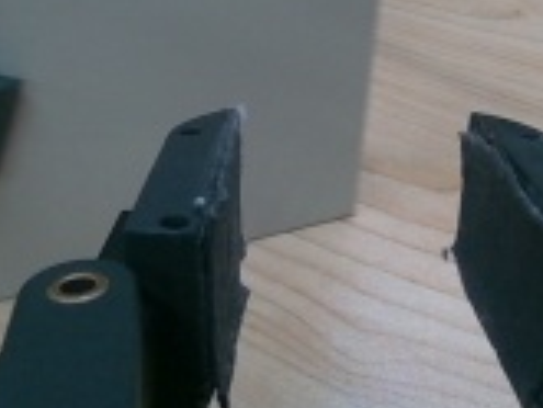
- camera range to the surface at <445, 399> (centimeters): 16.4
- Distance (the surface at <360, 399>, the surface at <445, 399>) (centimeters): 1.9
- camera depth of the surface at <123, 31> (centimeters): 14.8
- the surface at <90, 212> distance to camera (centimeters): 17.3
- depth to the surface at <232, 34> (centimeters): 15.6
